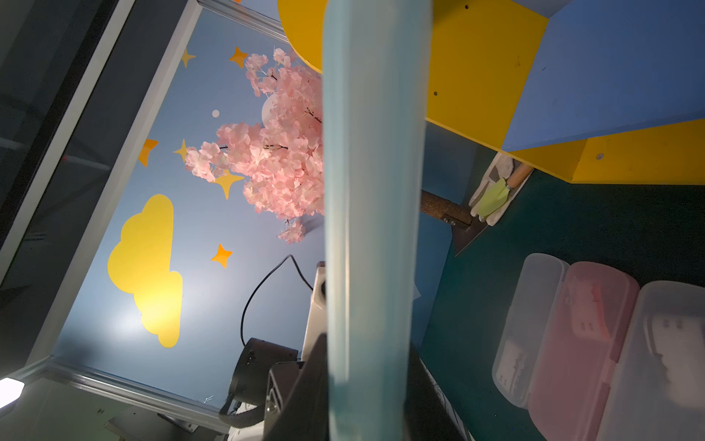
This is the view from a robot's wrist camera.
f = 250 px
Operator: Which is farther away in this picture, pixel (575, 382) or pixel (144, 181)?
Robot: pixel (144, 181)
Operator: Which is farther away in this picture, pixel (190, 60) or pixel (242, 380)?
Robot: pixel (190, 60)
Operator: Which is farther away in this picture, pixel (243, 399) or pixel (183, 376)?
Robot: pixel (183, 376)
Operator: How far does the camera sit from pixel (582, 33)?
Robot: 30.2 centimetres
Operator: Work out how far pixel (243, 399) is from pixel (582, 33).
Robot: 56.4 centimetres
